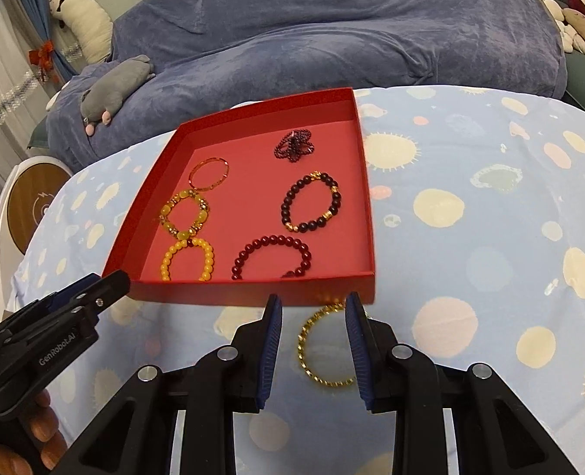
Question: How far off is the spot at 174,362 from whoever took this picture in mm?
Answer: Around 195 mm.

Question: How far off is the spot at 496,404 from whoever took this picture in mm?
Answer: Around 48 mm.

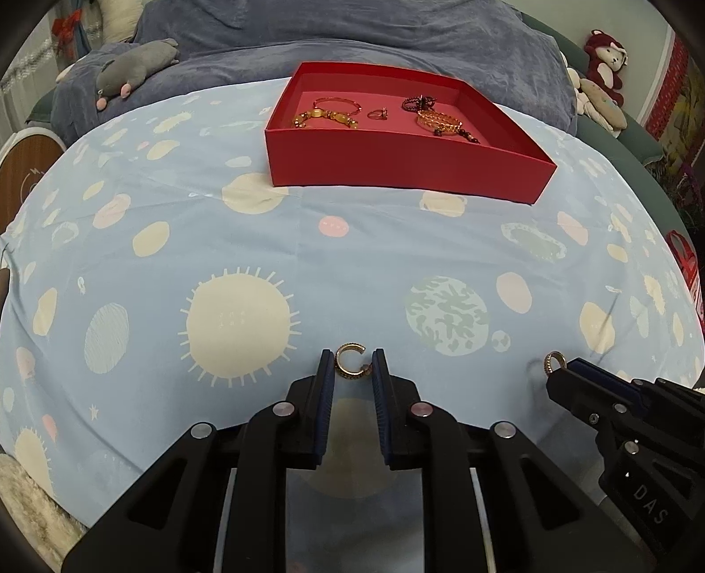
Question: How far off is the spot at 457,361 from whoever took this picture in mm?
Answer: Around 134 mm.

Question: How far off is the spot at 413,429 from whoever took this picture in mm?
Answer: Around 74 mm.

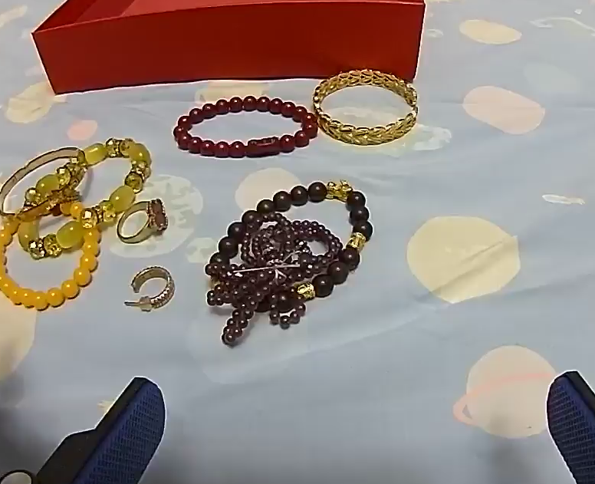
Question: How far off is the spot at 179,146 from whoever took this picture in mm?
Answer: Around 236 mm.

Question: How far off is the spot at 481,364 from whoever took this picture in mm?
Answer: Around 150 mm.

